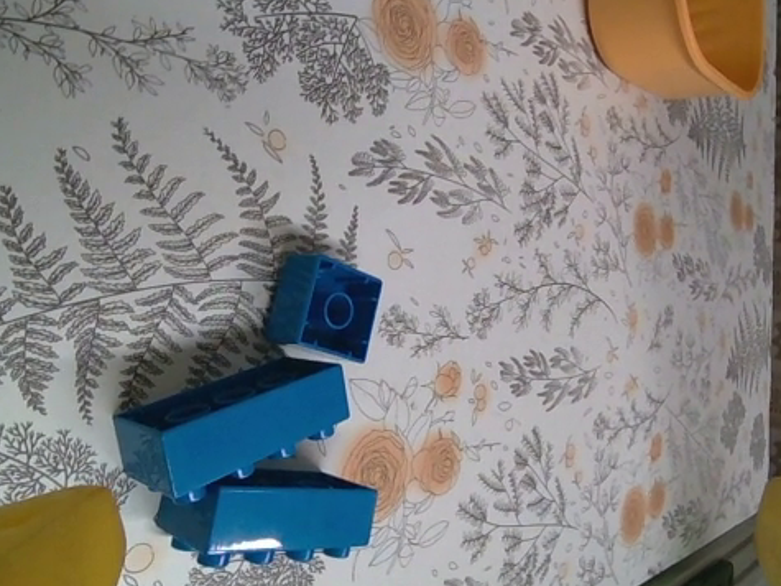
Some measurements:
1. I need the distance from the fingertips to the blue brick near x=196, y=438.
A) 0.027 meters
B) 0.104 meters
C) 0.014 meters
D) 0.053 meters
B) 0.104 meters
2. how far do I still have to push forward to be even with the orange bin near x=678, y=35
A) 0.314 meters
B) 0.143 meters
A) 0.314 meters
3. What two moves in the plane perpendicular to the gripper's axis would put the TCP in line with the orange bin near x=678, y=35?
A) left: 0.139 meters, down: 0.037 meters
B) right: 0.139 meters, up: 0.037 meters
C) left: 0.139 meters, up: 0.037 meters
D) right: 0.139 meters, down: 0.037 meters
B) right: 0.139 meters, up: 0.037 meters
